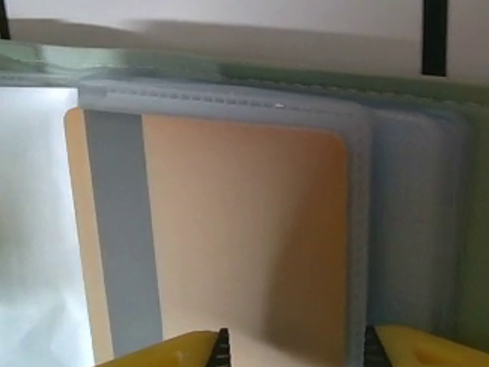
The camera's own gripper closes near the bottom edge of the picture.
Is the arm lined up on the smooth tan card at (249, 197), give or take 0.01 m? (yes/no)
no
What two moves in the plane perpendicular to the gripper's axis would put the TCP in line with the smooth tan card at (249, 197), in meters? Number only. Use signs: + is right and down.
-0.008, -0.023
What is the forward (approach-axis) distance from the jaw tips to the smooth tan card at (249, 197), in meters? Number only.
0.011
